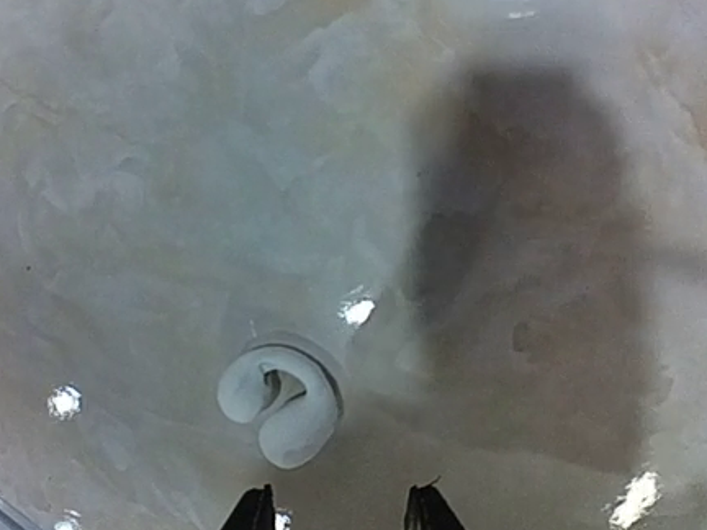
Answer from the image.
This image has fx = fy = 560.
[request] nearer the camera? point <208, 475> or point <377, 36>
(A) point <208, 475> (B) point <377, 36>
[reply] B
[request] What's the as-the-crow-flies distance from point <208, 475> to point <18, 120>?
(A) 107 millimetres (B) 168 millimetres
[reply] A
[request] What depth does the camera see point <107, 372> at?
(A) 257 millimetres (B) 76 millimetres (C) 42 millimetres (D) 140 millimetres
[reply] D
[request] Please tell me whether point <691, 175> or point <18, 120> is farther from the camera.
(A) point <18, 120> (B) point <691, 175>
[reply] A
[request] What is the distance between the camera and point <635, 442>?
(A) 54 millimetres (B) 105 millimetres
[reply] B
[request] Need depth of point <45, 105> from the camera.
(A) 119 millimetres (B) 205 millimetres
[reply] A
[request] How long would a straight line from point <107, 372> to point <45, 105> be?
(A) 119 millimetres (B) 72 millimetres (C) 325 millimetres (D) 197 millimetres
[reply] B
